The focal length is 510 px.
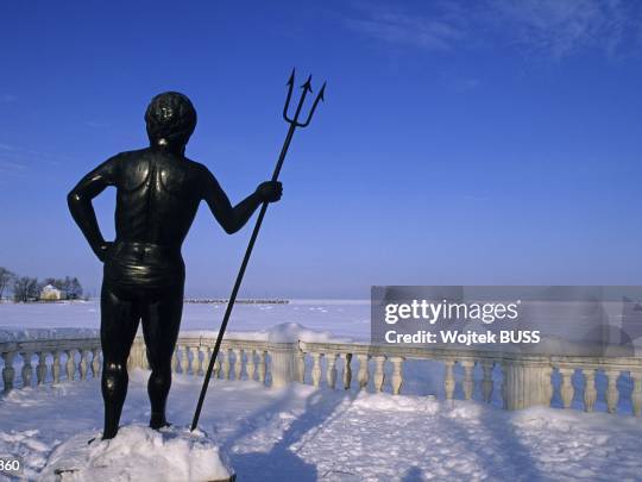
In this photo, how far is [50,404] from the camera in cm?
648

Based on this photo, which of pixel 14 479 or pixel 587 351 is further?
pixel 587 351

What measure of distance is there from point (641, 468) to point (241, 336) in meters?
5.52

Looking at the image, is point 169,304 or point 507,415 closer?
point 169,304

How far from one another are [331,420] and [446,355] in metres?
1.83

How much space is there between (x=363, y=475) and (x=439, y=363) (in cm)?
990

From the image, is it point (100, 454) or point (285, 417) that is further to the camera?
point (285, 417)

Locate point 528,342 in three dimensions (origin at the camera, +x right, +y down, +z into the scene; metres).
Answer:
(2.55, 1.24, 6.40)

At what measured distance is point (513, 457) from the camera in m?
4.91

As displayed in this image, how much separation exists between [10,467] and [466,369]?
518 cm

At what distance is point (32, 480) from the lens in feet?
12.8

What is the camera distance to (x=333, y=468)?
4525mm

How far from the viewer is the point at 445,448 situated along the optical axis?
5.11 meters

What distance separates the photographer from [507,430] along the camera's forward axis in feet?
18.8

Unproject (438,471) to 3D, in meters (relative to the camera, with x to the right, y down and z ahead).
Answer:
(1.01, 2.00, 4.49)

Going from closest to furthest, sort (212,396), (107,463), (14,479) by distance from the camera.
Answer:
(107,463) → (14,479) → (212,396)

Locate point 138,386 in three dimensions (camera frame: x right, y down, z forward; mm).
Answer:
(-2813, 2234, 7836)

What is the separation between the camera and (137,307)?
9.53 feet

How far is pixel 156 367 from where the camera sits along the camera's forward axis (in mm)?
3030

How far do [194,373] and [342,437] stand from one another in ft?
13.2

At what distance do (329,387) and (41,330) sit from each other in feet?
14.4

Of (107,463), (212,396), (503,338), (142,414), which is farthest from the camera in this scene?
(503,338)

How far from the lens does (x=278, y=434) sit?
552 cm
